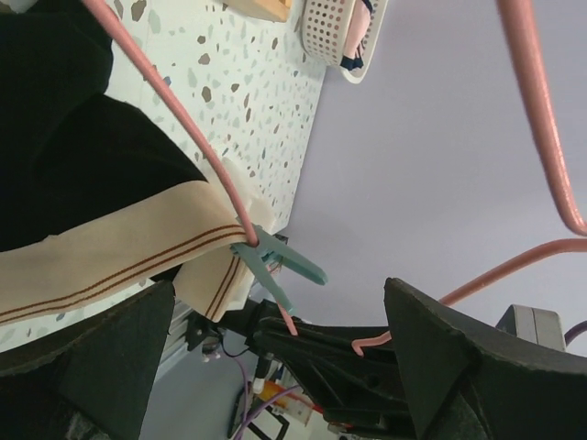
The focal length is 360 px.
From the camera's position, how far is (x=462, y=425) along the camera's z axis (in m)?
0.080

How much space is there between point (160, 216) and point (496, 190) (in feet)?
2.406

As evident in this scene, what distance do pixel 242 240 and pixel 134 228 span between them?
0.177ft

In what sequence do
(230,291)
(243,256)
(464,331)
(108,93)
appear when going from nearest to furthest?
1. (464,331)
2. (243,256)
3. (230,291)
4. (108,93)

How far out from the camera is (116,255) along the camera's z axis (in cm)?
17.0

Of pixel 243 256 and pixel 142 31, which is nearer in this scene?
pixel 243 256

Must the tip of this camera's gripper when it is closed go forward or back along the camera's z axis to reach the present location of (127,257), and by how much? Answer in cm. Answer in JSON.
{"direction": "forward", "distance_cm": 2.2}

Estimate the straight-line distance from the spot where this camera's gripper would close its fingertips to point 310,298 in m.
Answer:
0.790

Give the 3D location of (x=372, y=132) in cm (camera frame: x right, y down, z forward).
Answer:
(16.1, -19.8, 78.3)

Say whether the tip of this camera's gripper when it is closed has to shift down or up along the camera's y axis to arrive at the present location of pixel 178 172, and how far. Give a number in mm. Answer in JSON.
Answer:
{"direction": "up", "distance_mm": 50}

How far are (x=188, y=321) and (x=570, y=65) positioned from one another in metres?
0.804

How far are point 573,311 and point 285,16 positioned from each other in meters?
0.787

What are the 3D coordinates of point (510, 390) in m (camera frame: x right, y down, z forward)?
(0.037, 0.029, 0.062)

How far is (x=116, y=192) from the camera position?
0.585ft

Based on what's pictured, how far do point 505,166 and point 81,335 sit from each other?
2.618ft

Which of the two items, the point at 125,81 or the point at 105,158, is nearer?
the point at 105,158

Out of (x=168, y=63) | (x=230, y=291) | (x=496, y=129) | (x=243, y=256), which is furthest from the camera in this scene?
(x=496, y=129)

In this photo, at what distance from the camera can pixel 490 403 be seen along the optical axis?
0.069 meters

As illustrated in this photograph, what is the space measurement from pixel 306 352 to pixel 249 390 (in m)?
0.893

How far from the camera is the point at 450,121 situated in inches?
28.80

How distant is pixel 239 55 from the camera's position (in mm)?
447

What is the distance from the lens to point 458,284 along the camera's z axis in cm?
79.4

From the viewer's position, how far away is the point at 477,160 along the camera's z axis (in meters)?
0.731

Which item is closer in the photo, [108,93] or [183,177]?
[183,177]

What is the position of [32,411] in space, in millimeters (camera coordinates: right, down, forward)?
(-51, 36, 67)

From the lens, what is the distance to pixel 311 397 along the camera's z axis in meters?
0.256

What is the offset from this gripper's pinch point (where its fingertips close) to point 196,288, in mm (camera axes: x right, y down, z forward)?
(-50, 13, 54)
